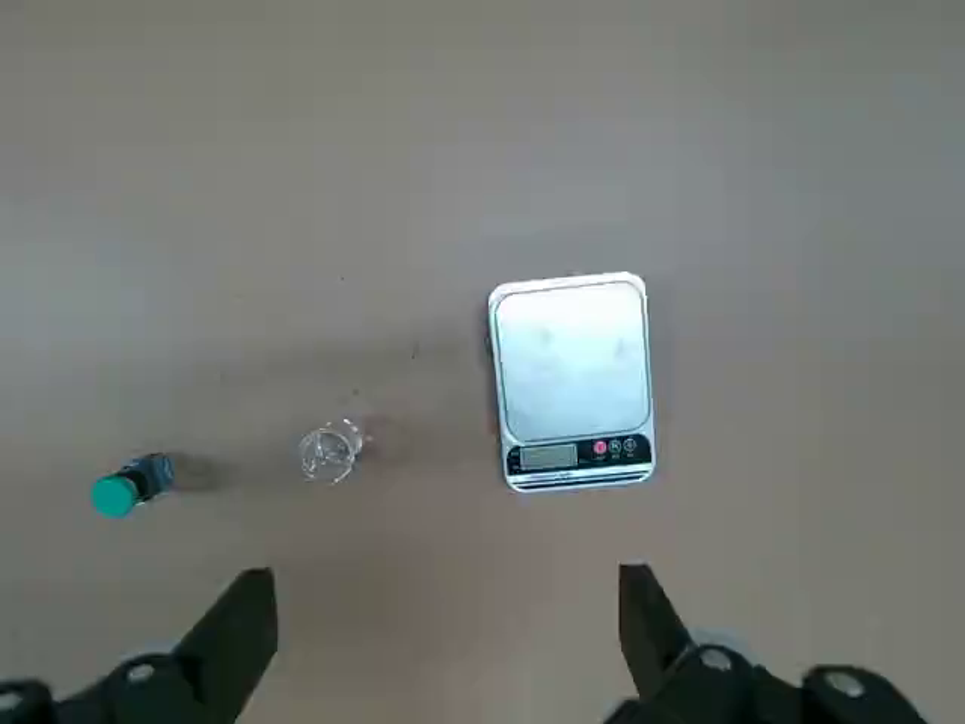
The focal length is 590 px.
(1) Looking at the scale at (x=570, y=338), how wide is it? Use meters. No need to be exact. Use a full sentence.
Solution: The width across the scale at (x=570, y=338) works out to 0.14 meters.
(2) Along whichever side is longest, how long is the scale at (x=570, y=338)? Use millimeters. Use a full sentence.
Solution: Lengthwise, the scale at (x=570, y=338) comes in at around 201 millimeters.
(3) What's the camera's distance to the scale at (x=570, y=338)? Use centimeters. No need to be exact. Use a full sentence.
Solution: The camera sees the scale at (x=570, y=338) at a depth of 53 centimeters.
